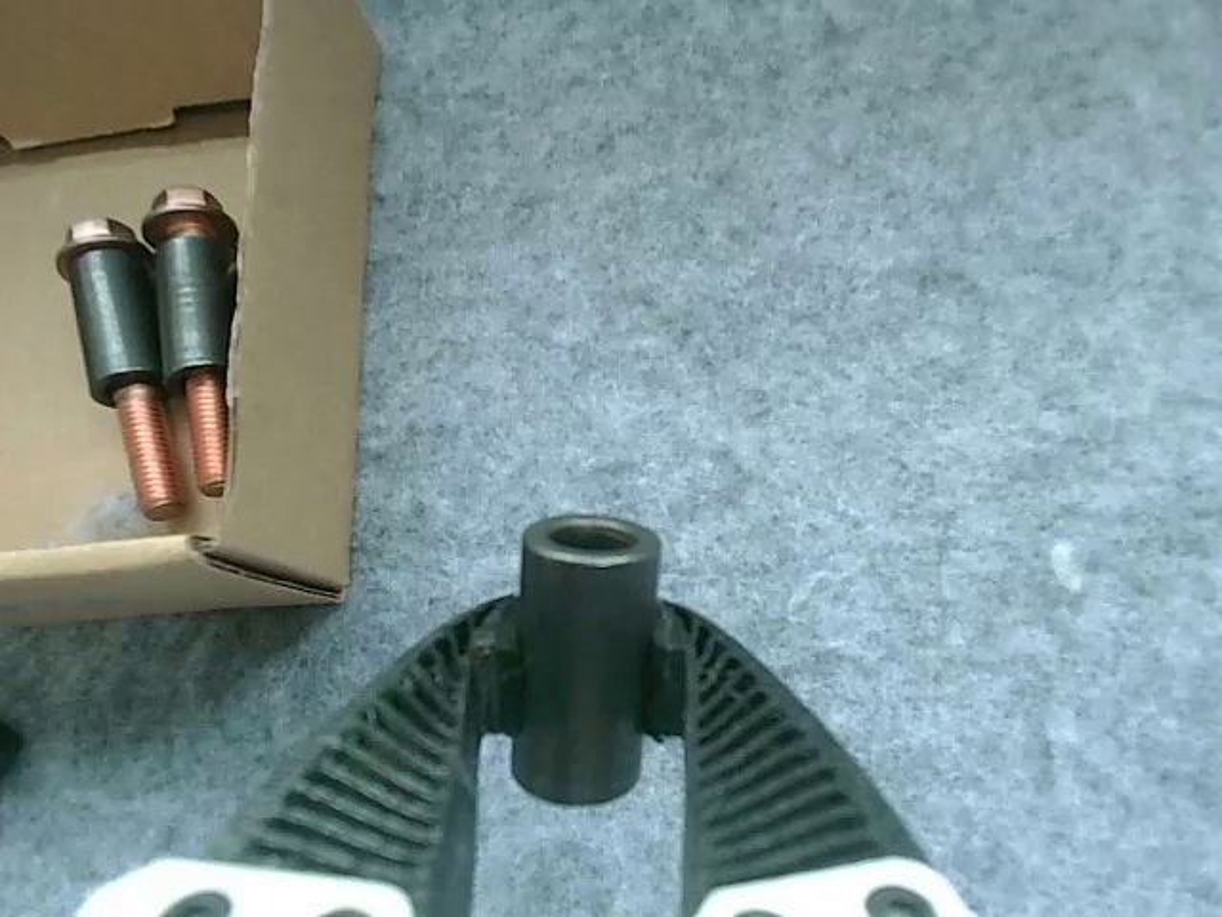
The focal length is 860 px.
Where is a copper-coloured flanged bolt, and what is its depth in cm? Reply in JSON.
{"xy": [104, 258], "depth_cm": 20.0}
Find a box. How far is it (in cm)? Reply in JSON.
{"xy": [128, 96], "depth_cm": 22.2}
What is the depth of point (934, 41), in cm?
20.1
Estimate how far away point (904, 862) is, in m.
0.077
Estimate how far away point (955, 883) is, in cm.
15.1
